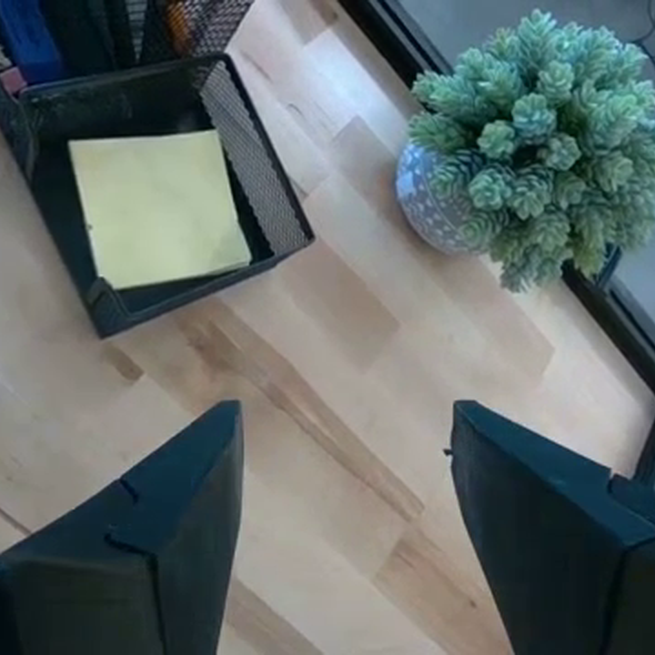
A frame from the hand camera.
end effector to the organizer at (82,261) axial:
0.187 m.
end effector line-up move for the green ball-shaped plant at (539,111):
0.102 m right, 0.052 m up.
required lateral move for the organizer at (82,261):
Left.
